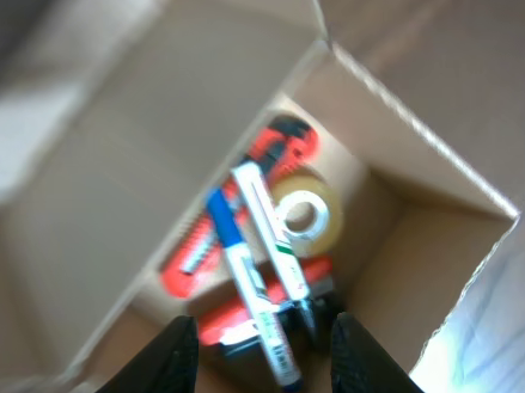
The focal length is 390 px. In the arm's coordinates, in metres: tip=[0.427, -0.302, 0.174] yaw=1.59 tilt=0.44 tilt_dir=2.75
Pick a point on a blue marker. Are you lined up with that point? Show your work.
Blue marker: pixel (249, 282)
Going straight down, the gripper lands at: (212, 234)
Error right in the picture ≈ 0.021 m
Error up in the picture ≈ -0.027 m
Picture right, in the arm's axes = (cos(yaw), sin(yaw)) = (cos(1.59), sin(1.59)) = (-0.019, 1.000)
Picture up, in the arm's axes = (-sin(yaw), cos(yaw)) = (-1.000, -0.019)
Move = error right × picture right + error up × picture up = 0.021 × (-0.019, 1.000) + (-0.027) × (-1.000, -0.019) = (0.027, 0.022) m
Target = tip + move = (0.427, -0.302) + (0.027, 0.022) = (0.454, -0.280) m
Length of the move = √(0.027² + 0.022²) = 0.035 m
Lined up (within 0.02 m)? 0.035 ≥ 0.02, so no
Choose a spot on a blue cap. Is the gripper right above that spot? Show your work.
Blue cap: pixel (230, 238)
Going straight down, the gripper lands at: (212, 234)
Error right in the picture ≈ 0.010 m
Error up in the picture ≈ 0.000 m
Picture right, in the arm's axes = (cos(yaw), sin(yaw)) = (cos(1.59), sin(1.59)) = (-0.019, 1.000)
Picture up, in the arm's axes = (-sin(yaw), cos(yaw)) = (-1.000, -0.019)
Move = error right × picture right + error up × picture up = 0.010 × (-0.019, 1.000) + 0.000 × (-1.000, -0.019) = (0.000, 0.010) m
Target = tip + move = (0.427, -0.302) + (0.000, 0.010) = (0.427, -0.292) m
Length of the move = √(0.000² + 0.010²) = 0.010 m
Lined up (within 0.02 m)? 0.010 < 0.02, so yes
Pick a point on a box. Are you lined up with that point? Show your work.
Box: pixel (233, 60)
Going straight down, the gripper lands at: (212, 234)
Error right in the picture ≈ 0.006 m
Error up in the picture ≈ 0.096 m
Picture right, in the arm's axes = (cos(yaw), sin(yaw)) = (cos(1.59), sin(1.59)) = (-0.019, 1.000)
Picture up, in the arm's axes = (-sin(yaw), cos(yaw)) = (-1.000, -0.019)
Move = error right × picture right + error up × picture up = 0.006 × (-0.019, 1.000) + 0.096 × (-1.000, -0.019) = (-0.096, 0.004) m
Target = tip + move = (0.427, -0.302) + (-0.096, 0.004) = (0.331, -0.298) m
Length of the move = √((-0.096)² + 0.004²) = 0.096 m
Lined up (within 0.02 m)? 0.096 ≥ 0.02, so no
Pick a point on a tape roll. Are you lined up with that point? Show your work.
Tape roll: pixel (299, 190)
Going straight down, the gripper lands at: (212, 234)
Error right in the picture ≈ 0.058 m
Error up in the picture ≈ 0.030 m
Picture right, in the arm's axes = (cos(yaw), sin(yaw)) = (cos(1.59), sin(1.59)) = (-0.019, 1.000)
Picture up, in the arm's axes = (-sin(yaw), cos(yaw)) = (-1.000, -0.019)
Move = error right × picture right + error up × picture up = 0.058 × (-0.019, 1.000) + 0.030 × (-1.000, -0.019) = (-0.031, 0.057) m
Target = tip + move = (0.427, -0.302) + (-0.031, 0.057) = (0.396, -0.245) m
Length of the move = √((-0.031)² + 0.057²) = 0.065 m
Lined up (within 0.02 m)? 0.065 ≥ 0.02, so no
